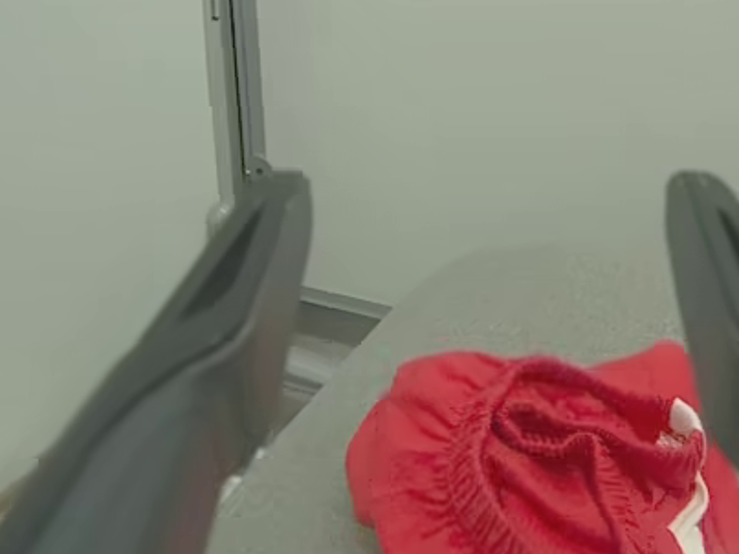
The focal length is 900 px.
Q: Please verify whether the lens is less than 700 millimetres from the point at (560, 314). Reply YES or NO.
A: YES
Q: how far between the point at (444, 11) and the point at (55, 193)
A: 395 millimetres
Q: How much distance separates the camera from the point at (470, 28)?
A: 844 millimetres
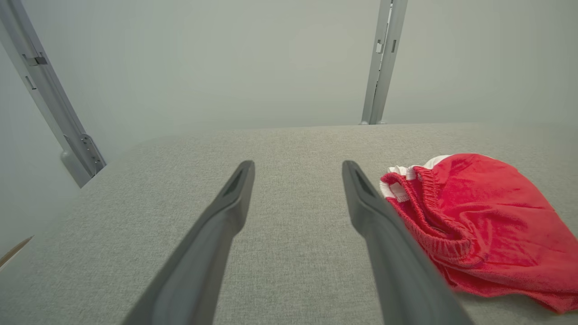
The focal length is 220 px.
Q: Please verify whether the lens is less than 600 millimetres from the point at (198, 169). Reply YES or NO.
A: YES
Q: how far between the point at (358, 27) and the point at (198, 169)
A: 578 millimetres
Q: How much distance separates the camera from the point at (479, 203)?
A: 214 millimetres
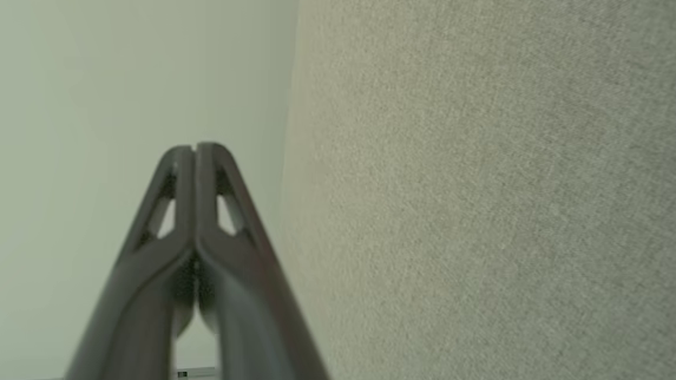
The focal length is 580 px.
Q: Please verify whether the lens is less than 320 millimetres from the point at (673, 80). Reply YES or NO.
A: YES
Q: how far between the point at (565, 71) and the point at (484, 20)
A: 49 millimetres
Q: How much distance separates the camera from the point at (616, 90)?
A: 217 millimetres
